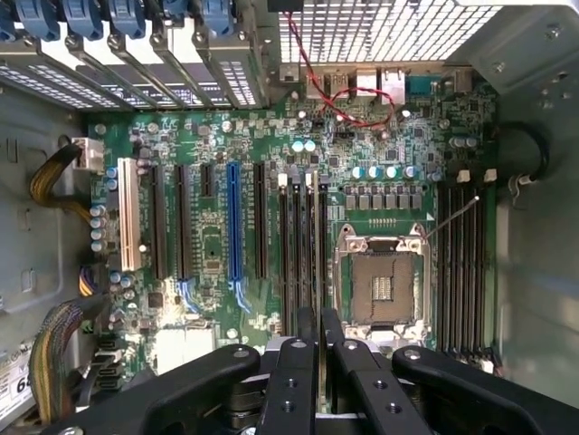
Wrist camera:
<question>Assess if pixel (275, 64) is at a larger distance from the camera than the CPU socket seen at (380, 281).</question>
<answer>No.</answer>
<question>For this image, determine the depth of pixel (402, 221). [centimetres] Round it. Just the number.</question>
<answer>28</answer>
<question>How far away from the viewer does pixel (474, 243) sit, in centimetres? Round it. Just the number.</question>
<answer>28</answer>
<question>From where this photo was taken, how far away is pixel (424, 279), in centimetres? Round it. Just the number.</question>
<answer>29</answer>
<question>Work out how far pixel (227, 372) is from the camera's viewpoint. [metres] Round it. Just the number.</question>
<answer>0.09</answer>
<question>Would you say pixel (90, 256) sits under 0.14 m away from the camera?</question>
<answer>No.</answer>
